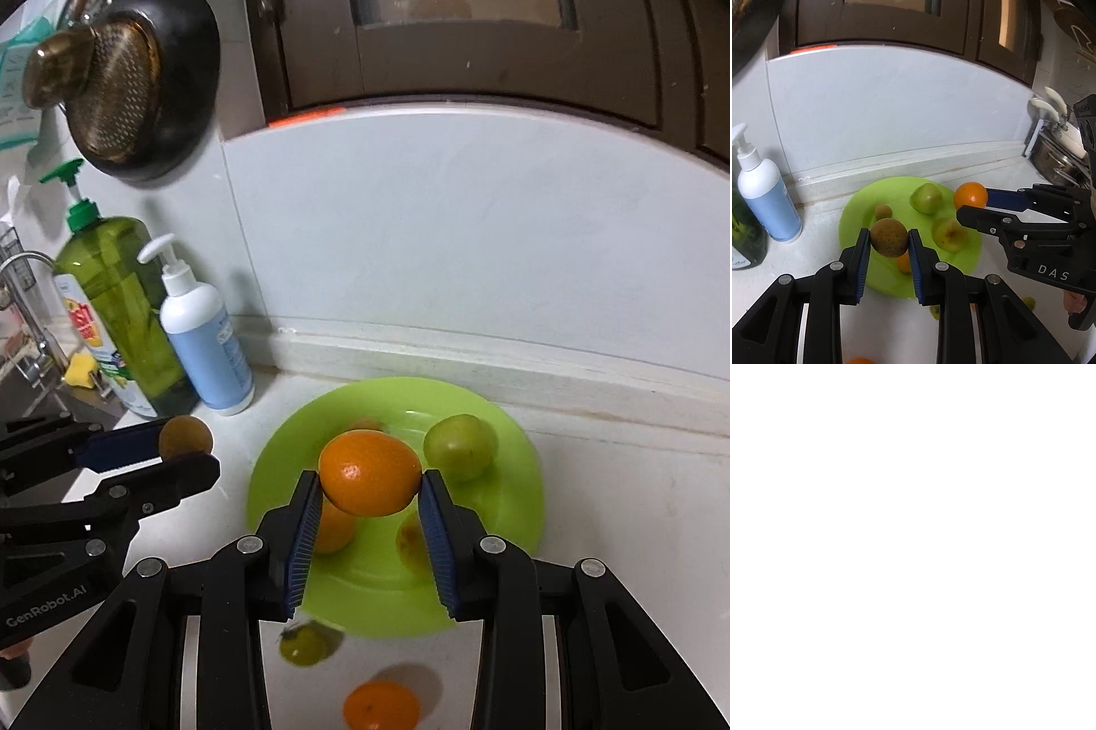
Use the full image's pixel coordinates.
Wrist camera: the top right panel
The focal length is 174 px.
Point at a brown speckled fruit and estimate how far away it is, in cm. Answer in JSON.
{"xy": [889, 237], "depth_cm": 10.7}
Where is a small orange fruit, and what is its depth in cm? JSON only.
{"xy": [904, 262], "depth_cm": 20.0}
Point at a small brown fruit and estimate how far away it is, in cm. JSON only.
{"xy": [883, 209], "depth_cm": 26.2}
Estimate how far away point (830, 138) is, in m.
0.25
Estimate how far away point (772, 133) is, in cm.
20.2
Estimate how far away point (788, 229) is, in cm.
21.2
